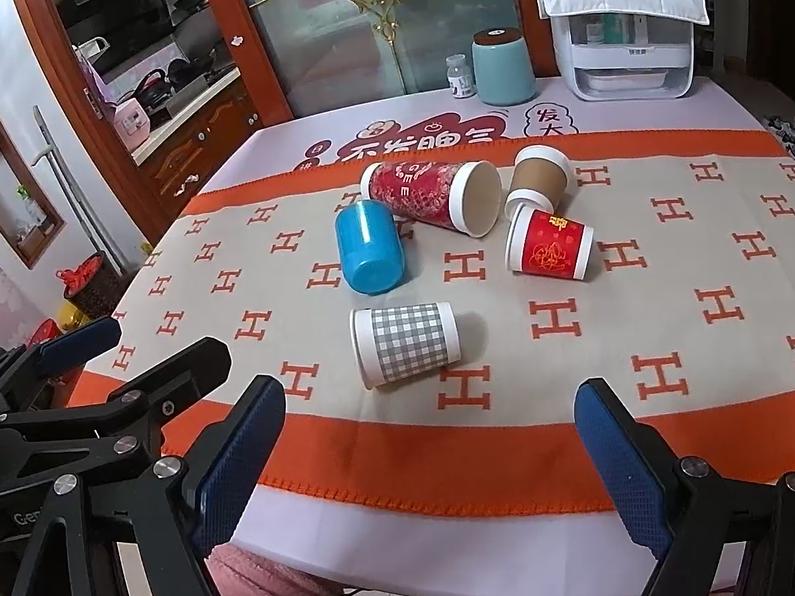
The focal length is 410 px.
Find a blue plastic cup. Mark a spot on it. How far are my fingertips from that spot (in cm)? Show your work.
Where the fingertips would meet: pixel (433, 388), depth: about 12.9 cm
Blue plastic cup: pixel (369, 250), depth: about 42.3 cm
Forward = object depth - fingertip depth = 42.3 - 12.9 = 29.4 cm
Right of the fingertips: about -6.5 cm
Down from the fingertips: about -6.4 cm
Straight-line distance = sqrt(forward^2 + right^2 + down^2) = sqrt(29.4^2 + (-6.5)^2 + (-6.4)^2) = 30.8 cm
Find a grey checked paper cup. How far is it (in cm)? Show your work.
Location: (405, 344)
Edge pixels: (354, 351), (457, 333)
Apparent size = sqrt((457 - 354)^2 + (351 - 333)^2) = 105 px
Actual size: about 8.7 cm
Depth = focal length * actual size / apparent size = 410 * 8.7 / 105 = 34.0 cm
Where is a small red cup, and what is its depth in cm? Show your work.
Location: (548, 244)
Edge pixels: (508, 236), (592, 250)
Apparent size = sqrt((592 - 508)^2 + (250 - 236)^2) = 85 px
Actual size: about 8.2 cm
Depth = focal length * actual size / apparent size = 410 * 8.2 / 85 = 39.6 cm
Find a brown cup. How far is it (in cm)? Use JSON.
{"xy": [536, 181], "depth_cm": 43.4}
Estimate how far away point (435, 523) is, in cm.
27.1
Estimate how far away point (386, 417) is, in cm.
34.6
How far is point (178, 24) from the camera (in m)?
1.828
